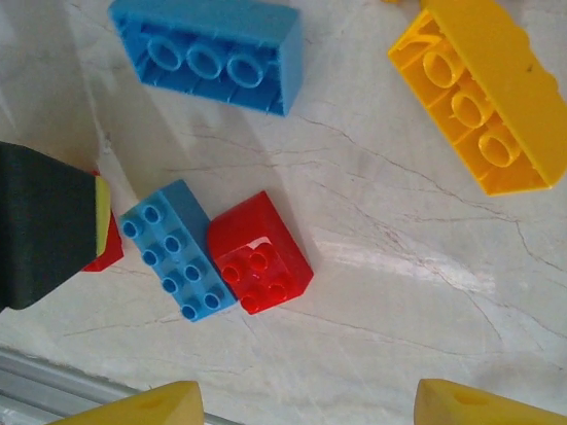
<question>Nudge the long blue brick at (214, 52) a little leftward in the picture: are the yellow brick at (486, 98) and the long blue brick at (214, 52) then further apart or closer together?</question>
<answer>further apart</answer>
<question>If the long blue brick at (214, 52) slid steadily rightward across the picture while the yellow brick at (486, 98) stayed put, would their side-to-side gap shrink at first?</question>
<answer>yes</answer>
